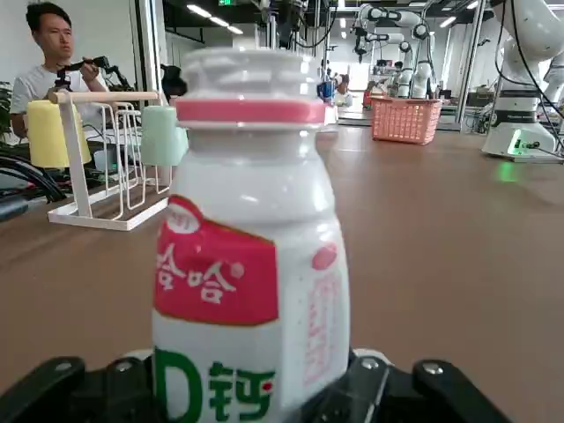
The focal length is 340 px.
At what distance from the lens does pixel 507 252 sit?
0.439m

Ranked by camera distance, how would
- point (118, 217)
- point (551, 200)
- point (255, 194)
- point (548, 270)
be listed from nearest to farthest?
point (255, 194) → point (548, 270) → point (118, 217) → point (551, 200)

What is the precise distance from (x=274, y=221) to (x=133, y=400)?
0.202 feet

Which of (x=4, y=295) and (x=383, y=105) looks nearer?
(x=4, y=295)

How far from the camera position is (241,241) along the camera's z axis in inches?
3.12

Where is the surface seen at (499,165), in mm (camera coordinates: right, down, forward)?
(629, -149, 989)

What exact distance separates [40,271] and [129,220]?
0.424 ft

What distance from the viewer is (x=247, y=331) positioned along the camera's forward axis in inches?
3.21

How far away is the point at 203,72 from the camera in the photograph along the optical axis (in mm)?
83

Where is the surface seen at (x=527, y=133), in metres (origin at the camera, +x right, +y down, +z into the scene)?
(0.767, -0.261, 1.065)

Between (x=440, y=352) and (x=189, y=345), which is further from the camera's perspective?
(x=440, y=352)

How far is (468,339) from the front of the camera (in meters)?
0.281

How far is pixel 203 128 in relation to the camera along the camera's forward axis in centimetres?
8.1

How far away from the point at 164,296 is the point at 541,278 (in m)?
0.436

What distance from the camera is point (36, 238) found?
17.49 inches

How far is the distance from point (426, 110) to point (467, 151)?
0.731 feet

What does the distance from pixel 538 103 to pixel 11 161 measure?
53.74 inches

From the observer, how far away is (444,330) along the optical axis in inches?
11.49

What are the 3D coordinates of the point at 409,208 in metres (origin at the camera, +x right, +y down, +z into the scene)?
(0.219, -0.014, 0.595)

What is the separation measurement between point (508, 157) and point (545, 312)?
3.130 ft

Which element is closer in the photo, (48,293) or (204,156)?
(204,156)

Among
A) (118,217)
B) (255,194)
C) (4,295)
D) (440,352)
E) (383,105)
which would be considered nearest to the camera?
(255,194)

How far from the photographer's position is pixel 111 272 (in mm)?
368
